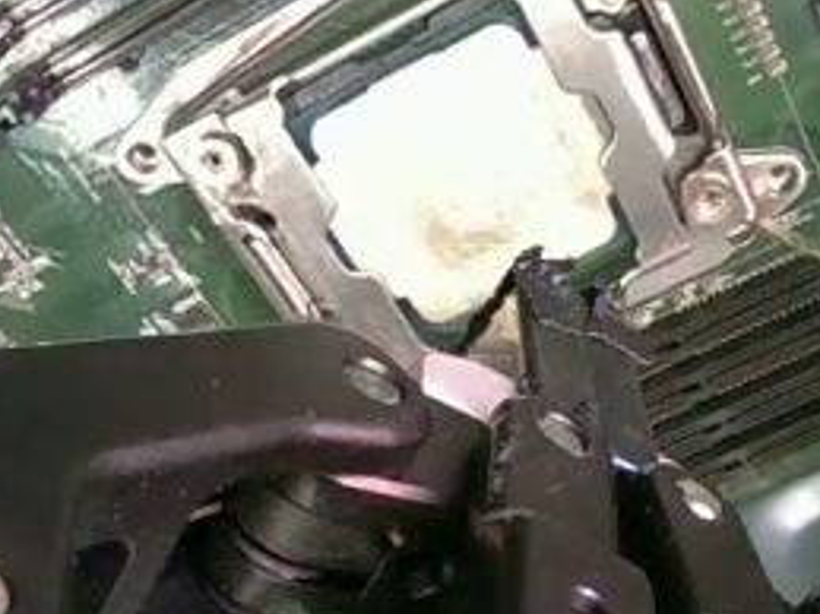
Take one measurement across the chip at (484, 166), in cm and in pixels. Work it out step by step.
Real size ≈ 4.6 cm
Endpoints: (339, 239), (588, 115)
Size in pixels = √((588 − 339)² + (239 − 115)²) = 278 px
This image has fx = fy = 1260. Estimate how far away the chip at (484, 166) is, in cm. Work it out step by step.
Distance = focal length × real size / size in pixels = 1260 × 4.6 / 278 = 20.8 cm
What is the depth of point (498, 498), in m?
0.108
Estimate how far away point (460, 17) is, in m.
0.198
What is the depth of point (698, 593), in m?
0.108
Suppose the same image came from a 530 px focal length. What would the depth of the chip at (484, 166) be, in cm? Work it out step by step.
Distance = focal length × real size / size in pixels = 530 × 4.6 / 278 = 8.8 cm
